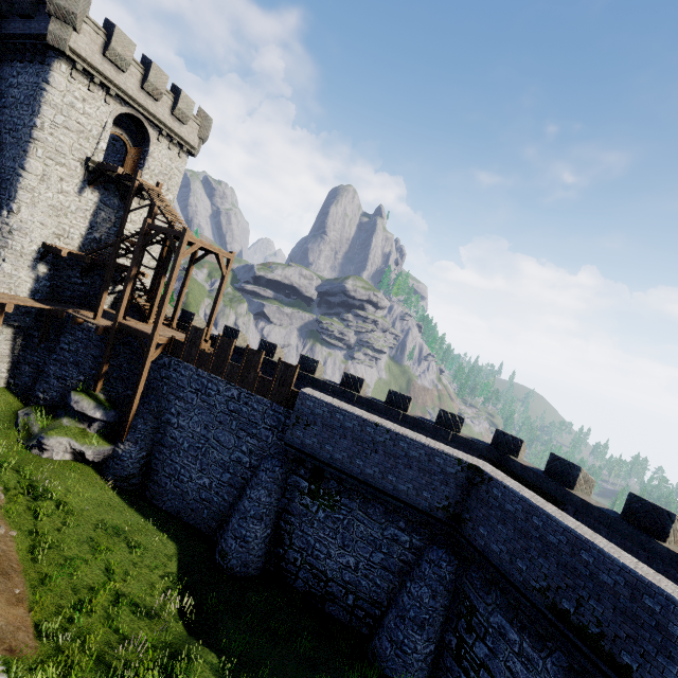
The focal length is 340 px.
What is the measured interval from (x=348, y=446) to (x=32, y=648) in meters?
11.0

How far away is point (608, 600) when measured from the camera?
8.79 metres

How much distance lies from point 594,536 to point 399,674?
868 cm

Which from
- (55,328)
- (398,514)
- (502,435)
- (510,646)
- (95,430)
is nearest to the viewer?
(510,646)

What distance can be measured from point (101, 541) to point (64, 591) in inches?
116

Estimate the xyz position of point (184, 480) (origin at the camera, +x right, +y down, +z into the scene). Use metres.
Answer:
(-8.40, 7.70, 18.47)

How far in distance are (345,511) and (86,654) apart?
9.49 meters

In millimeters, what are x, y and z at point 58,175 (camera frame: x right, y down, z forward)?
(-17009, -9935, 20578)

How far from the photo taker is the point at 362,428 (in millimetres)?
14844

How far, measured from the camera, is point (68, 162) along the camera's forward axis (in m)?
20.8

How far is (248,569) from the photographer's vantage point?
15.4m

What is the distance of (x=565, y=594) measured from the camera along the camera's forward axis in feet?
31.6

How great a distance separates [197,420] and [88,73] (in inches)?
851

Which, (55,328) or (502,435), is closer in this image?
(502,435)

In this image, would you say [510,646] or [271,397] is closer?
[510,646]

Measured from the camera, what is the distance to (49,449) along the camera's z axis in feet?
56.4

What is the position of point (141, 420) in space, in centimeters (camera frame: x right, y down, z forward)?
(-1098, 450, 1884)

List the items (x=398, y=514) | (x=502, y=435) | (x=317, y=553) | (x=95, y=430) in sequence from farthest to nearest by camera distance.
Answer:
(x=95, y=430), (x=502, y=435), (x=317, y=553), (x=398, y=514)

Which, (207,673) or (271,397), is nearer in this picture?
(207,673)

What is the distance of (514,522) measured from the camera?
11.4 meters

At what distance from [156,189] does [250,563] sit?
23.6 metres

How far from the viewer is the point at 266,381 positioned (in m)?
17.1

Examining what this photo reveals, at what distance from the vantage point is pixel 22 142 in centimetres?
1934
